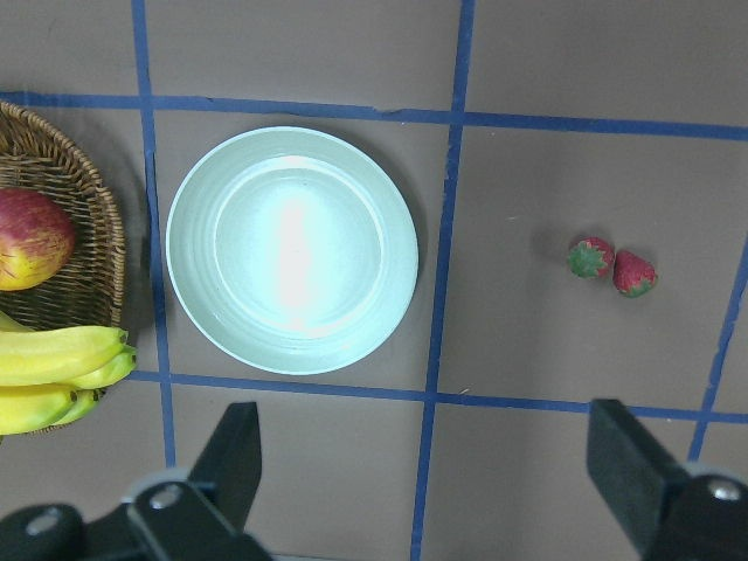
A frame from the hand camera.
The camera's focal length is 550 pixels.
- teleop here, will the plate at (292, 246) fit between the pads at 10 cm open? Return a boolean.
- False
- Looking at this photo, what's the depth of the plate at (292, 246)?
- 438 mm
